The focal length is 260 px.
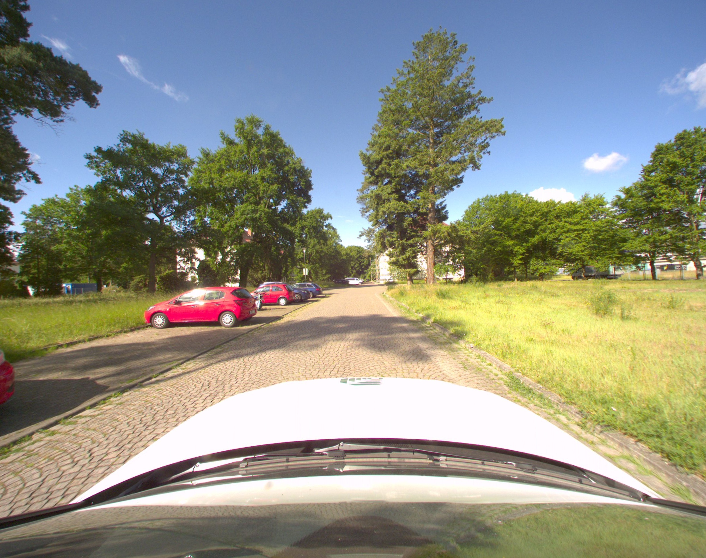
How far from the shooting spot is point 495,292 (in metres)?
17.7

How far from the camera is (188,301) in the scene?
9.92 metres

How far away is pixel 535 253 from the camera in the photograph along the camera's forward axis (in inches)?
1356

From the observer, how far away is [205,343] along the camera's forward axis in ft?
23.5

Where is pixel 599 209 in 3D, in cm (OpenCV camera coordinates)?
(2615, -727, 2860)

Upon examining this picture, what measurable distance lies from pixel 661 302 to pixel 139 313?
68.8 ft

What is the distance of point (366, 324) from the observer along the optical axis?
28.9 feet

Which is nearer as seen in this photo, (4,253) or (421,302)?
(421,302)

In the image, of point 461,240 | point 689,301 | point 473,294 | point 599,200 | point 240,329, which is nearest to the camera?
point 240,329

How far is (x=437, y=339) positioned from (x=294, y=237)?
38891mm

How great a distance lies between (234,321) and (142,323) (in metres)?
3.53

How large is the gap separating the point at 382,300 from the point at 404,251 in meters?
13.8

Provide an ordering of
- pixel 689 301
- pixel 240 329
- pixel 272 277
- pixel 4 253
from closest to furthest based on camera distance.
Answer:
pixel 240 329, pixel 689 301, pixel 4 253, pixel 272 277

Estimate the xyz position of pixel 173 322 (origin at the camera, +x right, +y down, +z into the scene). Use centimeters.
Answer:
(-687, 166, 983)

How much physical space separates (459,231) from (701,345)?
21.6 metres

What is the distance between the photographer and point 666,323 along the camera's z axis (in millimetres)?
6665

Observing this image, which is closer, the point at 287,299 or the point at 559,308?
the point at 559,308

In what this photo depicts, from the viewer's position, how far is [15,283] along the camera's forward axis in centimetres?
3317

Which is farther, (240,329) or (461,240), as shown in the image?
(461,240)

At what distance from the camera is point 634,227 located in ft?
77.0

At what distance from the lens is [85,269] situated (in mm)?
40684

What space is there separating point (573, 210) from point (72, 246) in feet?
229

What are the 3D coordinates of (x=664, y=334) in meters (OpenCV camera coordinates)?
(6.40, 1.17, 5.52)
